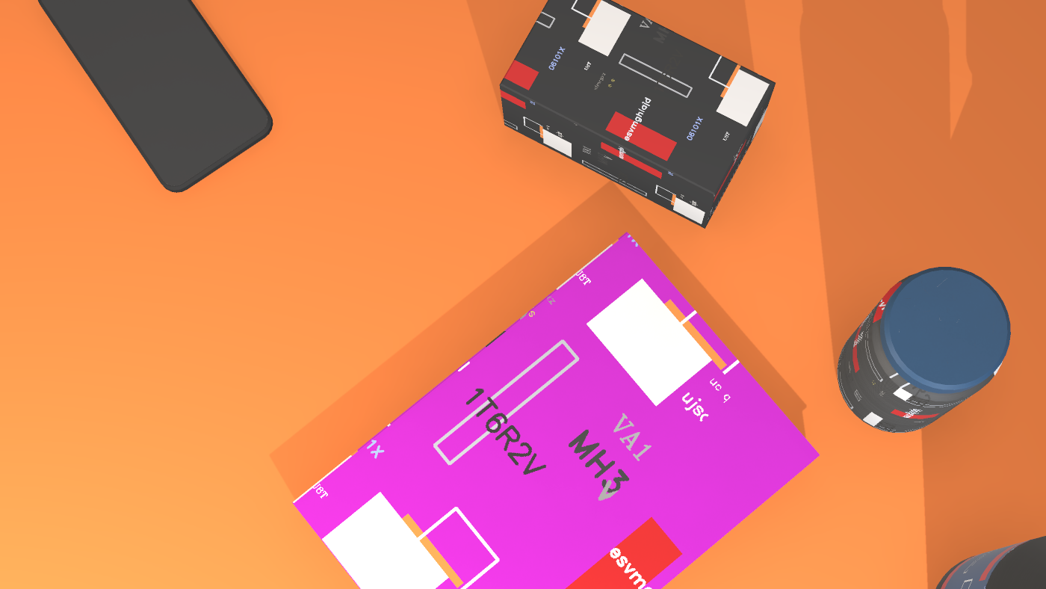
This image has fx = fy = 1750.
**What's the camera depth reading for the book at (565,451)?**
90.8cm

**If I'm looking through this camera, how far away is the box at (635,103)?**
89.8cm

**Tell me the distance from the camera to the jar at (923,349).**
80.0cm

